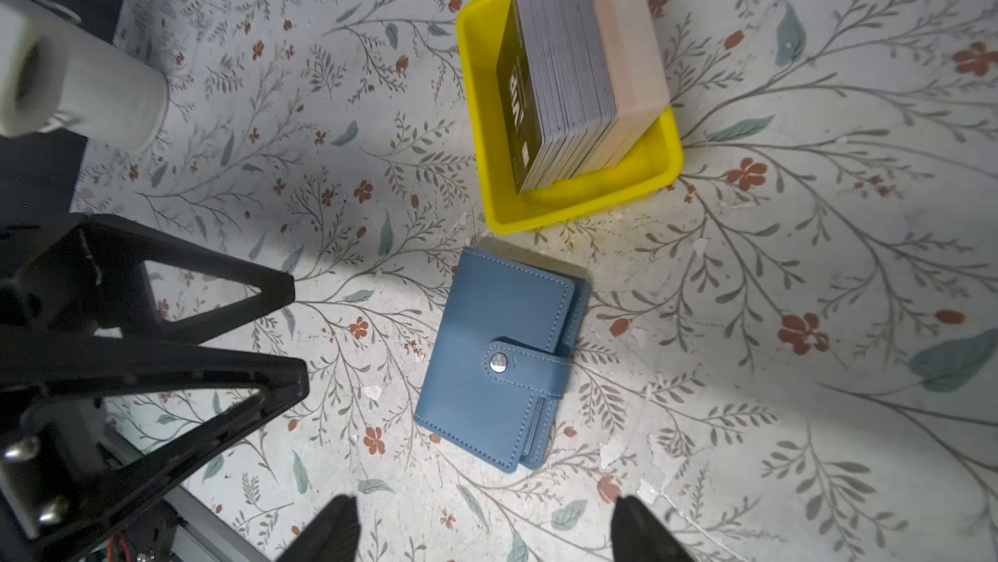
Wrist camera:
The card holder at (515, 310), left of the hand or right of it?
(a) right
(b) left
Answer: (a)
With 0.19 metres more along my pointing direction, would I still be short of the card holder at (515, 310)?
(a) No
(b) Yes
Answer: (a)
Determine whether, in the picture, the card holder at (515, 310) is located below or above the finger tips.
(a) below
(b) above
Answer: (b)
